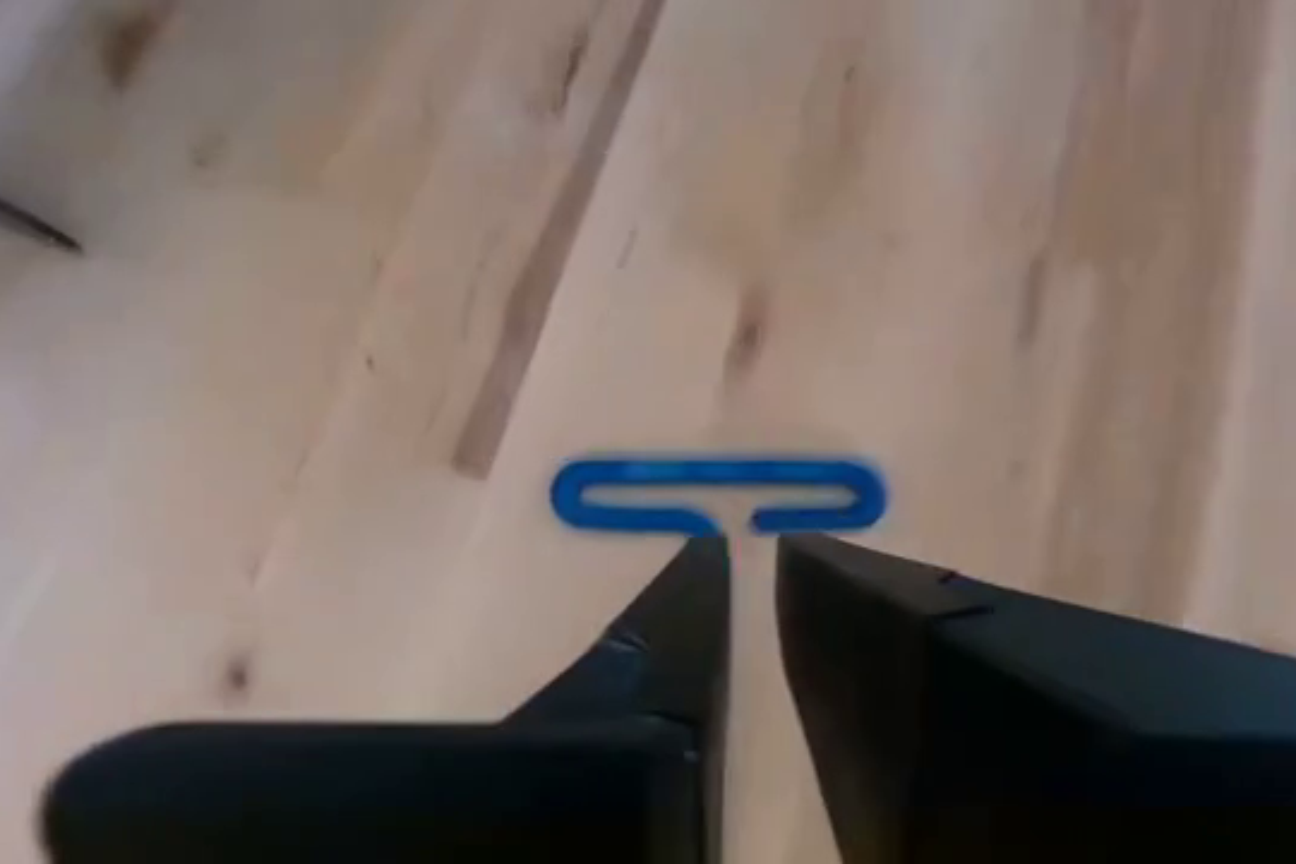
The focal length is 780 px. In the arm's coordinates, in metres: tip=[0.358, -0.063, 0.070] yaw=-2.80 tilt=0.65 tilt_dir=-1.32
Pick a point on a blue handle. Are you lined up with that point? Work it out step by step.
Blue handle: at (622, 469)
Where the gripper would land, going straight down: (713, 616)
Gap right in the image ≈ -0.022 m
Gap up in the image ≈ 0.034 m
Image right, in the arm's axes = (cos(yaw), sin(yaw)) = (cos(-2.80), sin(-2.80)) = (-0.942, -0.335)
Image up, in the arm's axes = (-sin(yaw), cos(yaw)) = (0.335, -0.942)
Move = gap right * image right + gap up * image up = -0.022 * (-0.942, -0.335) + 0.034 * (0.335, -0.942) = (0.032, -0.025) m
Goal = tip + move = (0.358, -0.063) + (0.032, -0.025) = (0.390, -0.088) m
Length of the move = sqrt(0.032^2 + (-0.025)^2) = 0.041 m
Lined up (within 0.02 m)? 0.041 >= 0.02, so no
